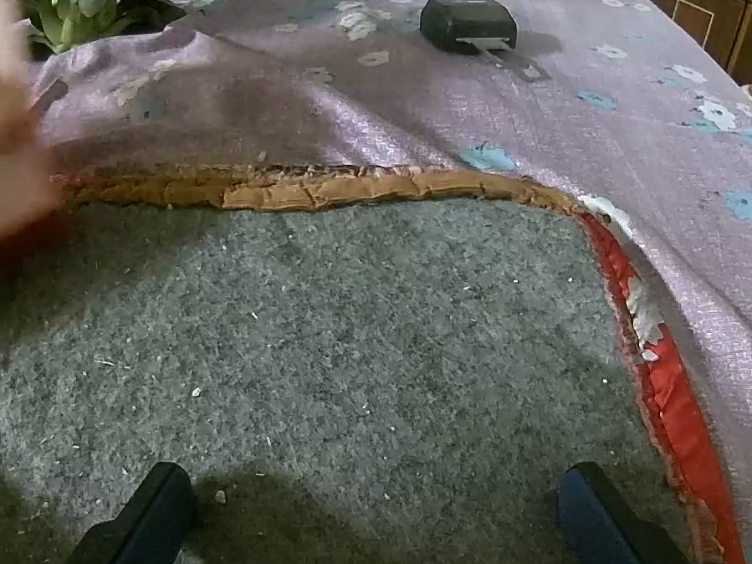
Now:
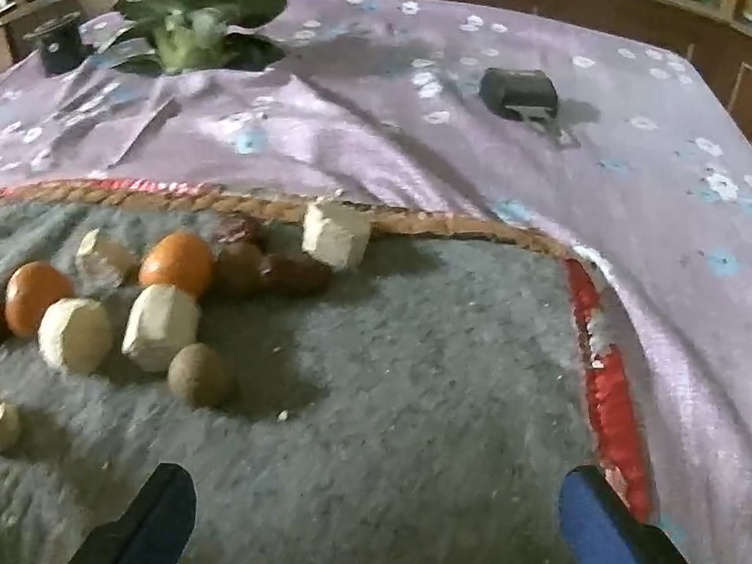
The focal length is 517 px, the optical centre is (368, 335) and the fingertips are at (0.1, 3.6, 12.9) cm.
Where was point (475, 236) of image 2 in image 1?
[456, 193]
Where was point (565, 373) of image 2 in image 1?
[611, 373]
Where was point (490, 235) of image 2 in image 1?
[476, 190]
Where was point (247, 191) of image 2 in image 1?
[145, 170]
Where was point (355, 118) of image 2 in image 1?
[275, 69]
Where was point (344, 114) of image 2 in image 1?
[259, 65]
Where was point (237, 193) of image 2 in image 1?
[133, 175]
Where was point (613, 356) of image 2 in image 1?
[666, 341]
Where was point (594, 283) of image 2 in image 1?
[618, 242]
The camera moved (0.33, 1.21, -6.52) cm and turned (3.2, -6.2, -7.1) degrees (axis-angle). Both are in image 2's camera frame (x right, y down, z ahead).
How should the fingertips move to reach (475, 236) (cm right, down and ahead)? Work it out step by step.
Same point in image 1: (456, 193)
Lens distortion: small
Corrected for the turn = (456, 193) rotated by (-3.2, 6.2, 7.1) degrees = (529, 236)
Disparity in x = 529 - 475 = 54 px
Pixels from centre = 529 - 368 = 161 px
Depth = (focal length × move right - pixels from centre × move ahead) / disparity = (517 × 0.33 - 161 × (-6.52)) / 54 = (170.61 - (-1049.72)) / 54 = 1220.33 / 54 = 22.6 cm
Right of the camera = (x - centre x) × depth / focal length = (475 - 368) × 22.6 / 517 = 4.7 cm
Down from the camera = (y - centre y) × depth / focal length = (236 - 335) × 22.6 / 517 = -4.3 cm
Offset = (right, down, depth) - fingertips = (4.7, -4.3, 22.6) - (0.1, 3.6, 12.9) = (4.6, -7.9, 9.7) cm
Would closing now pinch that exact spot? no
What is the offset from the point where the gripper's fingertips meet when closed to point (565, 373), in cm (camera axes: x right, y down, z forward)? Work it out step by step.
Same point in image 1: (611, 373)
Lens distortion: large, but it has little effect on this depth
Corrected for the turn = (611, 373) rotated by (-3.2, 6.2, 7.1) degrees = (676, 441)
Disparity in x = 676 - 565 = 111 px
Pixels from centre = 676 - 368 = 308 px
Depth = (focal length × move right - pixels from centre × move ahead) / disparity = (517 × 0.33 - 308 × (-6.52)) / 111 = (170.61 - (-2008.16)) / 111 = 2178.77 / 111 = 19.6 cm
Right of the camera ≈ 7.9 cm
Down from the camera ≈ 1.5 cm
Offset = (right, down, depth) - fingertips = (7.9, 1.5, 19.6) - (0.1, 3.6, 12.9) = (7.8, -2.1, 6.7) cm
Would closing now pinch that exact spot? no
